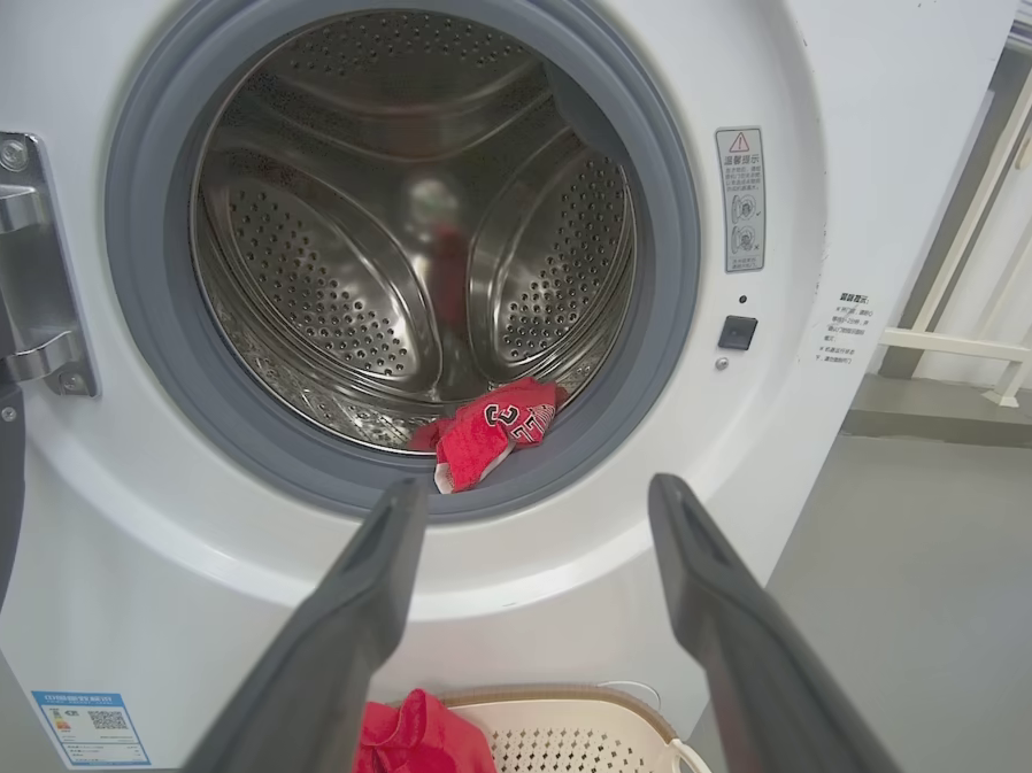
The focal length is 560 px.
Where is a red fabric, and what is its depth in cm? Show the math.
Position in the image: (502, 423)
Endpoints: (437, 463), (555, 385)
Apparent size = √((555 − 437)² + (463 − 385)²) = 141 px
Actual size ≈ 10.4 cm
Depth = focal length × actual size ÷ apparent size = 560 × 10.4 ÷ 141 = 41.3 cm
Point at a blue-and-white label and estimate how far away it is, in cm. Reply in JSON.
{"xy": [89, 719], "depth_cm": 42.3}
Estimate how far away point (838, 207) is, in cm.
31.6
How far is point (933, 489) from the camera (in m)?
1.140
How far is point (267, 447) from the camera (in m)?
0.357
